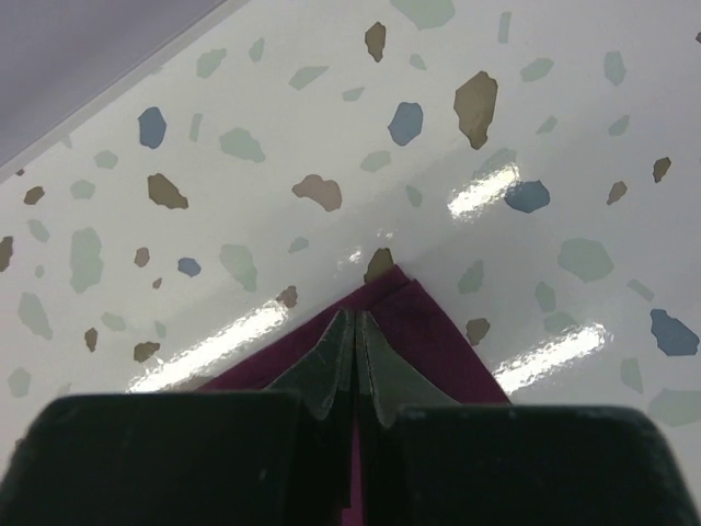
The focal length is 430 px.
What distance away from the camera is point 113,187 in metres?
0.175

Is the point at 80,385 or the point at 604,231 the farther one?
the point at 80,385

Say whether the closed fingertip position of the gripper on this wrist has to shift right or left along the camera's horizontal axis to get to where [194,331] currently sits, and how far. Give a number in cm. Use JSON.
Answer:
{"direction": "left", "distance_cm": 6.7}

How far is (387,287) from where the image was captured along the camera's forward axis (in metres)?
0.165

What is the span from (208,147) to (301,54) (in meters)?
0.051

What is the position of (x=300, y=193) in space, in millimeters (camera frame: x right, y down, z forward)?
(-23, -29, 167)

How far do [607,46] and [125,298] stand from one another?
0.208m

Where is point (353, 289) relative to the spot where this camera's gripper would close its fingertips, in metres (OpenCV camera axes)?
(-0.001, -0.010, 0.019)

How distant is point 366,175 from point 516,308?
7.6 centimetres

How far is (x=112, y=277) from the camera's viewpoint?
0.587ft

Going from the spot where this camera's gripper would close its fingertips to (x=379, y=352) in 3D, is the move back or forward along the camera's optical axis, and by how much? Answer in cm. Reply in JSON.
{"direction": "back", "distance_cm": 4.6}

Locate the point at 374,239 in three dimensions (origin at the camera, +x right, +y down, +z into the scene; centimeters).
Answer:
(0.6, -1.2, 16.5)

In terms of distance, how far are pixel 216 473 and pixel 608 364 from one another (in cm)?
16.8

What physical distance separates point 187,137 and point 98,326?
0.089 m

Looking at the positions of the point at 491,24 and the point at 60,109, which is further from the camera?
the point at 60,109

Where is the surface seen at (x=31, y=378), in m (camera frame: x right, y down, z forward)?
(-0.145, 0.048, 0.188)

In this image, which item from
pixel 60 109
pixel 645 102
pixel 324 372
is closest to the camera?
pixel 324 372

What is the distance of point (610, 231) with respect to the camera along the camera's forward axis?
0.156 metres

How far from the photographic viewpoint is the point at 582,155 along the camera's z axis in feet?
0.505

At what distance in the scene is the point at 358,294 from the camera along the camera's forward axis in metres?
0.167

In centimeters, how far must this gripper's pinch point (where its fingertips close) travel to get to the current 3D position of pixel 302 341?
3.2

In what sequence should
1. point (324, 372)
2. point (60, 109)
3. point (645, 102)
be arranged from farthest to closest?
point (60, 109) > point (645, 102) > point (324, 372)

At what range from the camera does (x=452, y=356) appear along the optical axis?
16.4 centimetres

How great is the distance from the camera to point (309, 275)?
0.556ft

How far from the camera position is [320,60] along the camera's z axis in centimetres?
16.1

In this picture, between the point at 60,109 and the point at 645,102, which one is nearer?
the point at 645,102

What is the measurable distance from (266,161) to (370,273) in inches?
2.33
